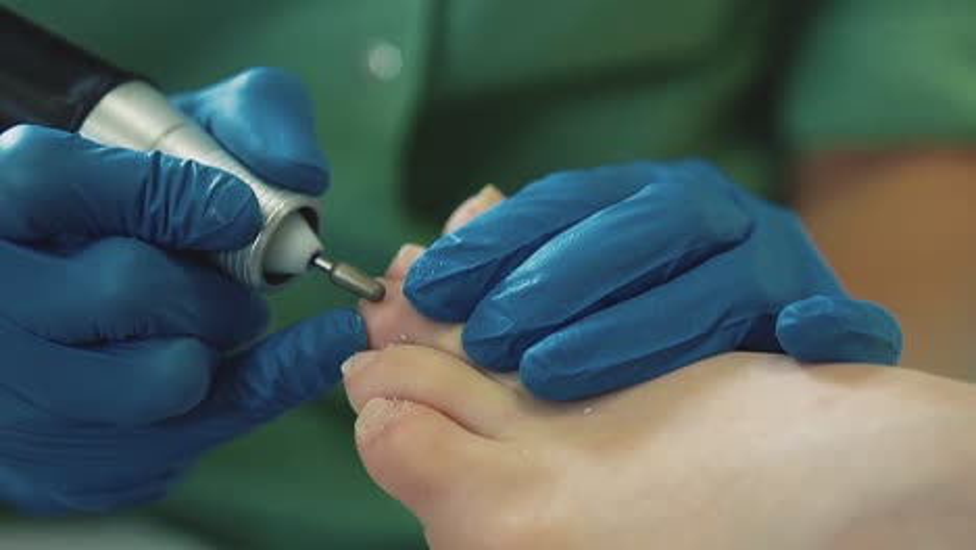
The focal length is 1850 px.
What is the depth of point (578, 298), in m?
0.48
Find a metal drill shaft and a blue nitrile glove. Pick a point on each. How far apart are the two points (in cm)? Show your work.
Metal drill shaft: pixel (351, 280), depth ≈ 48.5 cm
Blue nitrile glove: pixel (639, 282), depth ≈ 48.9 cm
Offset across the image ≈ 7.6 cm
Depth offset = 48.9 - 48.5 = 0.4 cm
Distance = √(offset across the image² + depth offset²) = √(7.6² + 0.4²) = 7.6 cm
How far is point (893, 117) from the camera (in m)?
0.66
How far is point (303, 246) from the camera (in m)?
0.47
